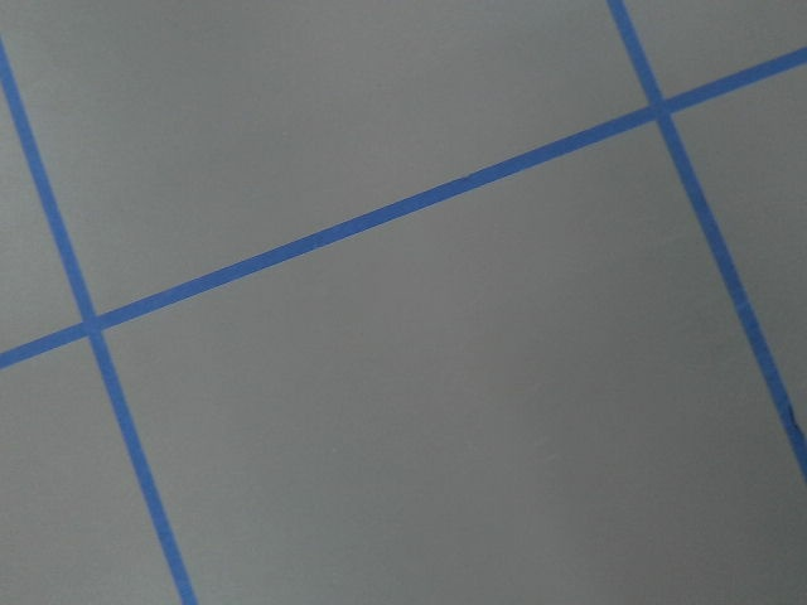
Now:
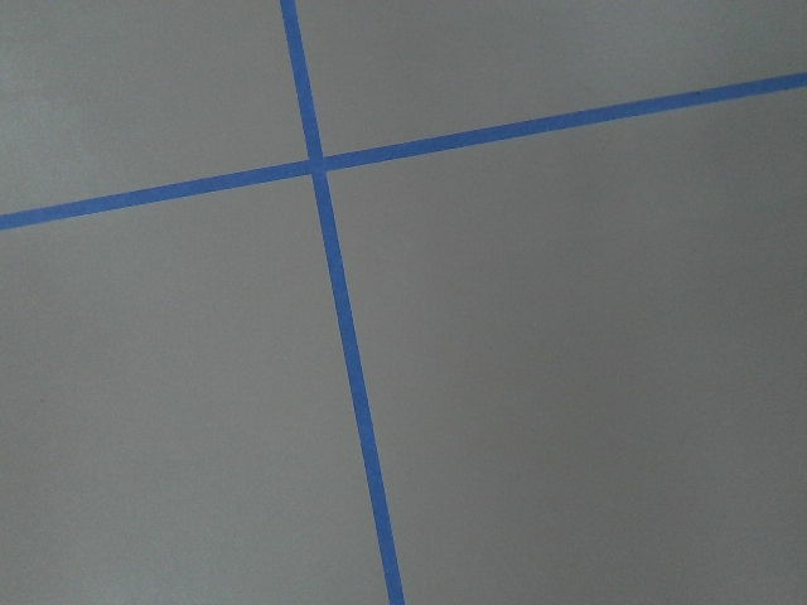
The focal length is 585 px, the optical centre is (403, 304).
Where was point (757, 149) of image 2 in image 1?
[541, 225]
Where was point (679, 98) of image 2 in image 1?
[449, 187]
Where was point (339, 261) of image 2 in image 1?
[130, 418]
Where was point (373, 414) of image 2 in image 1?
[189, 568]
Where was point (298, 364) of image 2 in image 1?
[107, 529]
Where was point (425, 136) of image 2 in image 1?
[195, 276]
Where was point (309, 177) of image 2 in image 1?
[86, 339]
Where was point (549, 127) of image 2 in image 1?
[319, 244]
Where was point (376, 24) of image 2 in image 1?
[127, 170]
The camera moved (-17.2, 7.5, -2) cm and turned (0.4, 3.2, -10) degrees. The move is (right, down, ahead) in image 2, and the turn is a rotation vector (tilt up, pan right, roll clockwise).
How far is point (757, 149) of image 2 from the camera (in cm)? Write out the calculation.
Same point in image 1: (541, 225)
Lens distortion: small
Corrected for the turn = (541, 225) rotated by (-0.4, -3.2, 10) degrees = (518, 252)
Shift in x = 518 - 757 = -239 px
Pixels from centre = 518 - 403 = 115 px
Depth = (focal length * move right - pixels from centre * move ahead) / shift = (585 * (-17.2) - 115 * (-2)) / (-239) = (-10062 - (-230)) / (-239) = -9832 / (-239) = 41.1 cm
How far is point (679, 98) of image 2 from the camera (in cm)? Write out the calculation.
Same point in image 1: (449, 187)
Lens distortion: small
Corrected for the turn = (449, 187) rotated by (-0.4, -3.2, 10) degrees = (436, 199)
Shift in x = 436 - 679 = -243 px
Pixels from centre = 436 - 403 = 33 px
Depth = (focal length * move right - pixels from centre * move ahead) / shift = (585 * (-17.2) - 33 * (-2)) / (-243) = (-10062 - (-66)) / (-243) = -9996 / (-243) = 41.1 cm
